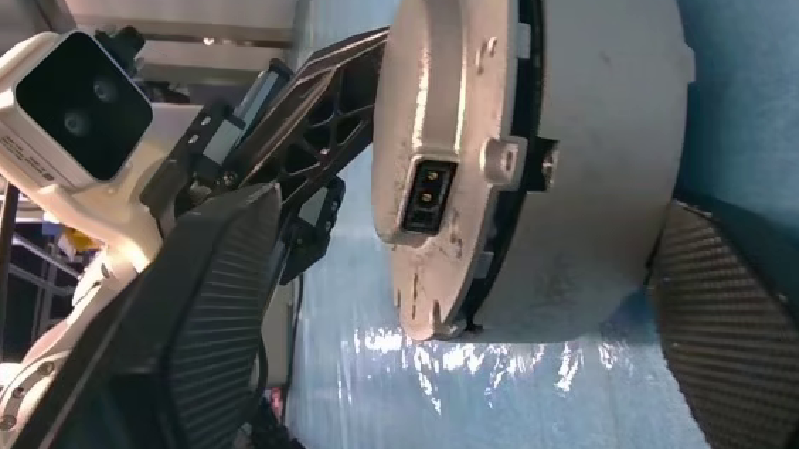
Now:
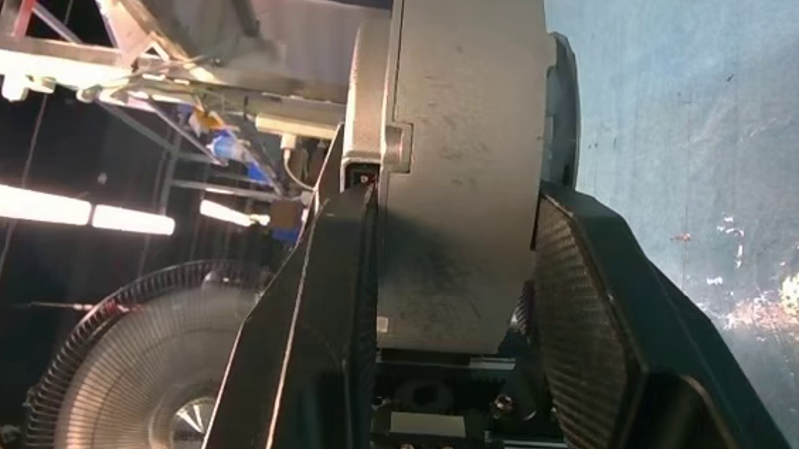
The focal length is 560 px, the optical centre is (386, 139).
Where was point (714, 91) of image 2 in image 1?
hidden
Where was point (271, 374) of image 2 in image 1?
on the gripper
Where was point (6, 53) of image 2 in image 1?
out of view
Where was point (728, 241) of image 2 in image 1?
hidden
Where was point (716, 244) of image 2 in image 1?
hidden
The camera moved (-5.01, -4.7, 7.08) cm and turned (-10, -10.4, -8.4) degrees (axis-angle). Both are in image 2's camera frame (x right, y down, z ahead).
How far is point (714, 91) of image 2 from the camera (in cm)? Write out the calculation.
Same point in image 1: hidden, so can't triangulate
Depth by eye ≈ 21.5 cm
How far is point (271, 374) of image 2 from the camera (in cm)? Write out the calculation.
Same point in image 1: it moves with the camera, so can't triangulate
Depth by eye ≈ 6.2 cm
